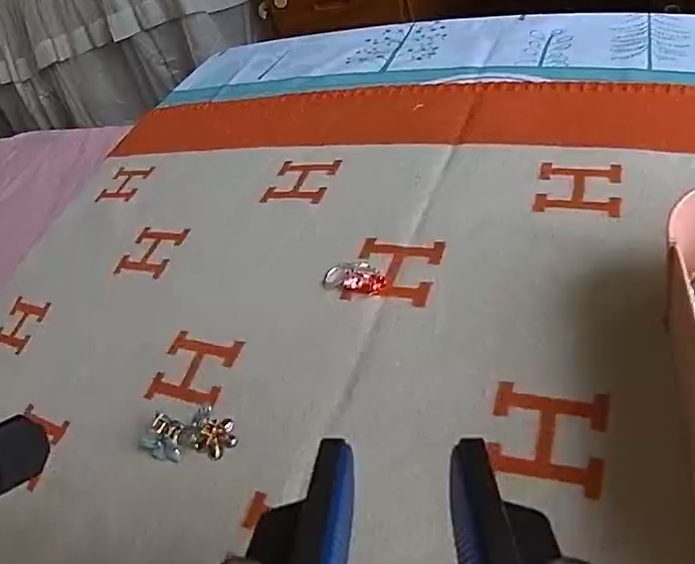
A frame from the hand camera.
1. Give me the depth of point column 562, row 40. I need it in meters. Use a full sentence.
The depth of point column 562, row 40 is 0.436 meters.
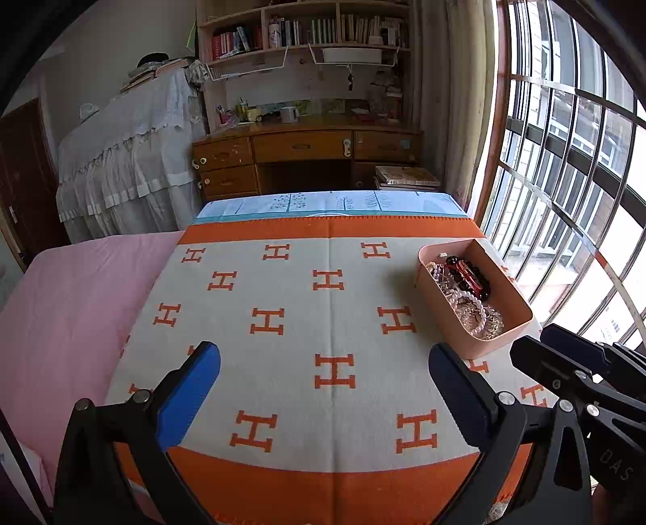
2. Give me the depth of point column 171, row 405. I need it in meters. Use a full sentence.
The depth of point column 171, row 405 is 0.064 meters.
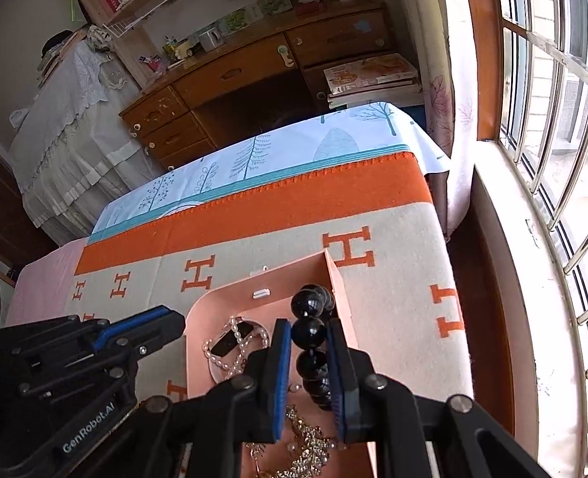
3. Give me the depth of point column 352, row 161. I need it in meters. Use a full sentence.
The depth of point column 352, row 161 is 0.324 meters.
